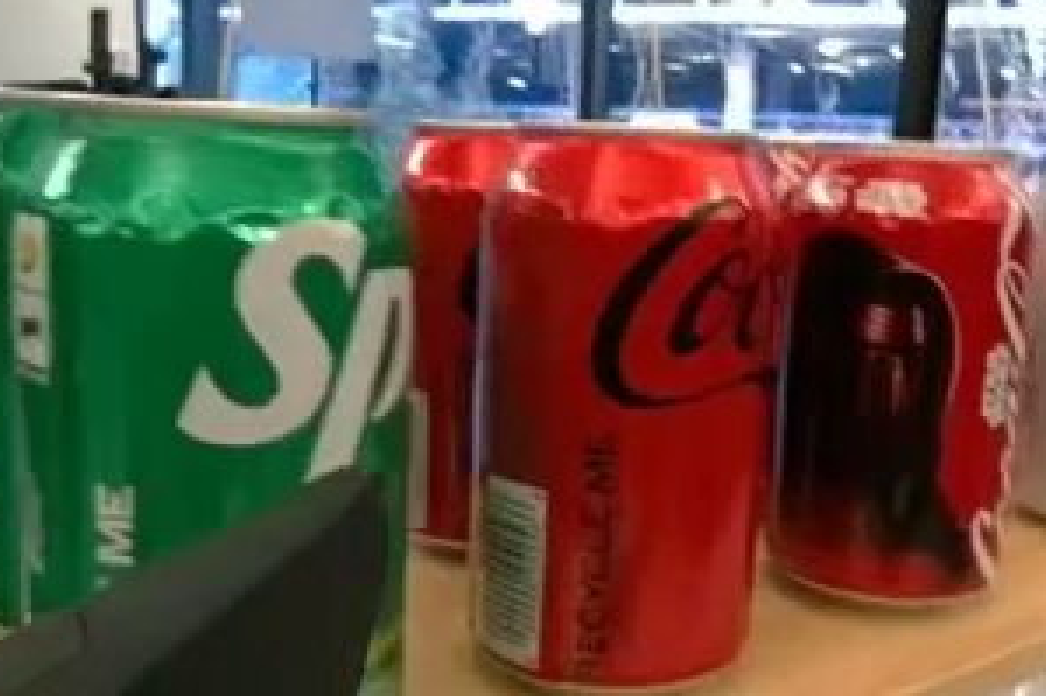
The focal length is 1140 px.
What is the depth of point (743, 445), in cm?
24.3
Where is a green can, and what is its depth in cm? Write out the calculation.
Location: (204, 218)
Edges: (24, 446), (412, 420)
Size in pixels = sqrt((412 - 24)^2 + (446 - 420)^2) = 389 px
Physical size: about 6.2 cm
Depth = focal length * physical size / size in pixels = 1140 * 6.2 / 389 = 18.2 cm
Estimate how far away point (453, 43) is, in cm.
390.2
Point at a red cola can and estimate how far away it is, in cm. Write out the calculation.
Location: (904, 211)
Edges: (896, 603), (905, 145)
Size in pixels = sqrt((905 - 896)^2 + (603 - 145)^2) = 458 px
Physical size: about 11.7 cm
Depth = focal length * physical size / size in pixels = 1140 * 11.7 / 458 = 29.1 cm
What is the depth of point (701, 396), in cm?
23.2
